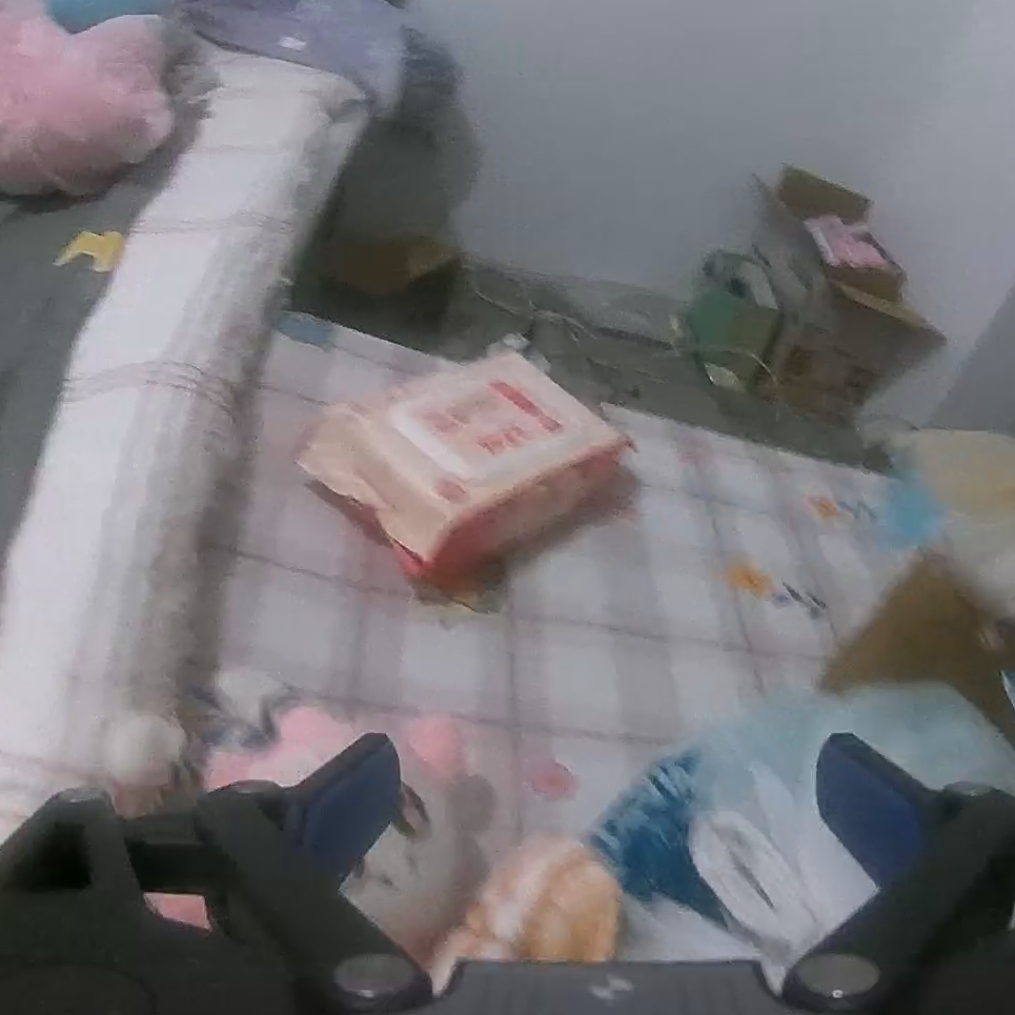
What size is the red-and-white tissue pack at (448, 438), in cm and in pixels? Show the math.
True size ≈ 12.2 cm
Edge pixels: (396, 387), (542, 530)
Size in pixels = √((542 − 396)² + (530 − 387)²) = 204 px
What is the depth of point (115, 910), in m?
0.061
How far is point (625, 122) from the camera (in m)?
1.626
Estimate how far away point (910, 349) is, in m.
1.662
